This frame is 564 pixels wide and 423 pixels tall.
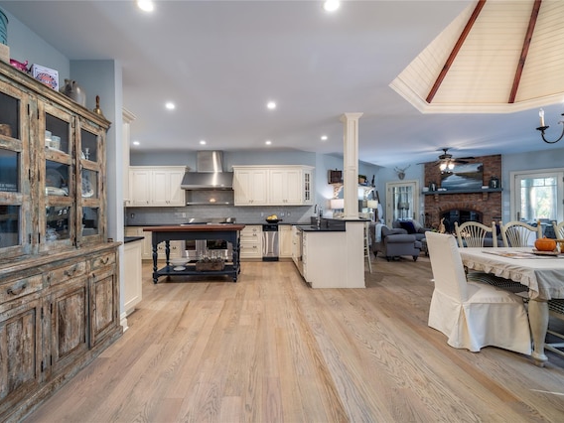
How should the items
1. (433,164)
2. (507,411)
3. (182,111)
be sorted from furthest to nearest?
(433,164) > (182,111) > (507,411)

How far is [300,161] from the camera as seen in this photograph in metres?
6.78

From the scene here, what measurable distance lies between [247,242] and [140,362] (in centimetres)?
419

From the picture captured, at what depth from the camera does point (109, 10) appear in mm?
1856

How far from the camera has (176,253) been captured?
19.3 feet

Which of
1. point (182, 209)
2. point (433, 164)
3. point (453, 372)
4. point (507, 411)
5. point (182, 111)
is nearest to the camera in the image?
point (507, 411)

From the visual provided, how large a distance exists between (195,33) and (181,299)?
3.06 m

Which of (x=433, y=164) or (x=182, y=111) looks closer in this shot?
(x=182, y=111)

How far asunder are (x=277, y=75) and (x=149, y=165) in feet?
16.1

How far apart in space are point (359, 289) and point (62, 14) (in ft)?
14.5

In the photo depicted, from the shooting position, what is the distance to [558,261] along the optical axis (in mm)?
2236

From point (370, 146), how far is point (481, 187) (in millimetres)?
4046

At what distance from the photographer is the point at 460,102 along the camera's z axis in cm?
423

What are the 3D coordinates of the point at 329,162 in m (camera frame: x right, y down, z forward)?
(1.28, -1.37, 7.15)

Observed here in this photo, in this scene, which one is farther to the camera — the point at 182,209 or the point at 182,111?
the point at 182,209

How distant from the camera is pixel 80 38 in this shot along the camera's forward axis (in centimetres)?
213

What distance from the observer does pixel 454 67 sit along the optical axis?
3941mm

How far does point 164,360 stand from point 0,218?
1452mm

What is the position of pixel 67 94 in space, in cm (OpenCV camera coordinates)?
(-175, -95, 196)

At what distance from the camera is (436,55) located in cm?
362

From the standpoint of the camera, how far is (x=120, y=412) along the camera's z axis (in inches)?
56.6

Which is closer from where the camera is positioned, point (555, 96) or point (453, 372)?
point (453, 372)

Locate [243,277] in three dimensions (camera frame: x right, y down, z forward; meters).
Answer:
(-0.70, 1.18, 4.52)
